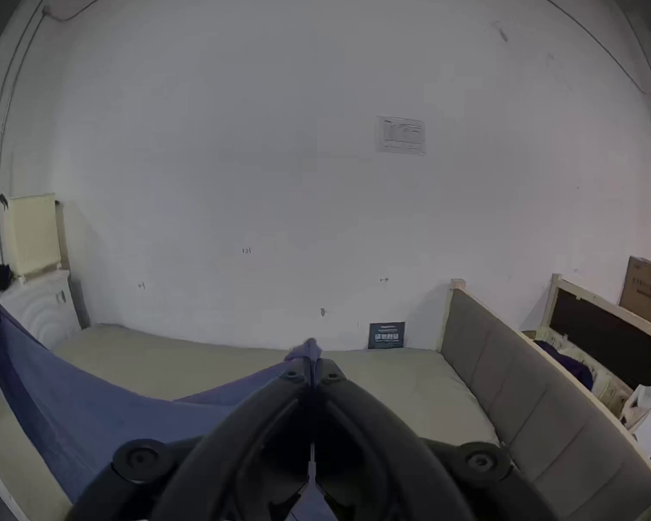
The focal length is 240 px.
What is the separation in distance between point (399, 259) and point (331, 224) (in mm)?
327

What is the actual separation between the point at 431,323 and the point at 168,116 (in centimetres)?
158.5

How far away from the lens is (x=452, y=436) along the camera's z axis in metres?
0.544

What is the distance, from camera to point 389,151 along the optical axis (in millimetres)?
922

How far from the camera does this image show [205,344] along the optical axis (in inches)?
42.12

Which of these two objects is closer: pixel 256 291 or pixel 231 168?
pixel 231 168

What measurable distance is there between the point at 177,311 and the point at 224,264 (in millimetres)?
382

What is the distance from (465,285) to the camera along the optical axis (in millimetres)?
982

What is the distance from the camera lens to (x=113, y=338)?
95.3cm

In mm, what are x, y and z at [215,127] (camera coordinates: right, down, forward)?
(-470, -567, 877)

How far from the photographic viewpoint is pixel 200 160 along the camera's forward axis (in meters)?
0.909

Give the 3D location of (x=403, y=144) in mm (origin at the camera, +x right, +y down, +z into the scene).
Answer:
(327, -479, 914)

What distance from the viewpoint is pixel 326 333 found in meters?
1.089

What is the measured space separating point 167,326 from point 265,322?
55.0 centimetres

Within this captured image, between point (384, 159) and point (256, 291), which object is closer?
point (384, 159)

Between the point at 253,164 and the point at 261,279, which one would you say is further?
the point at 261,279

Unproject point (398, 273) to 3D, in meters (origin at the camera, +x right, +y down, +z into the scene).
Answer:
(0.319, 0.059, 1.035)

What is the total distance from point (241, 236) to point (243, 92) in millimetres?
634

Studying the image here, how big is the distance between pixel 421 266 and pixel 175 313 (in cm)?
119.6

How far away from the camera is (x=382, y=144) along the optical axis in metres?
0.915

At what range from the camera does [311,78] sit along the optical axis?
839 millimetres
